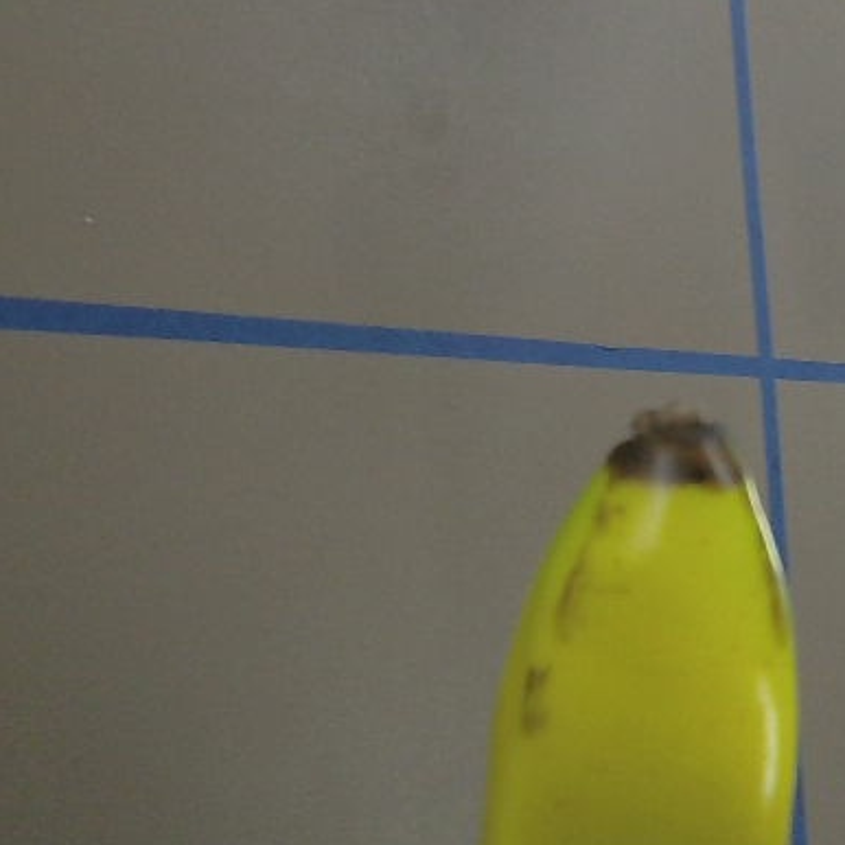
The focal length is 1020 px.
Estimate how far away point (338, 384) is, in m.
0.37
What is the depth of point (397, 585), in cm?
37.1
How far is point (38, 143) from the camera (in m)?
0.32
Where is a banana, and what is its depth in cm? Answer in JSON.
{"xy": [644, 732], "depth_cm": 11.4}
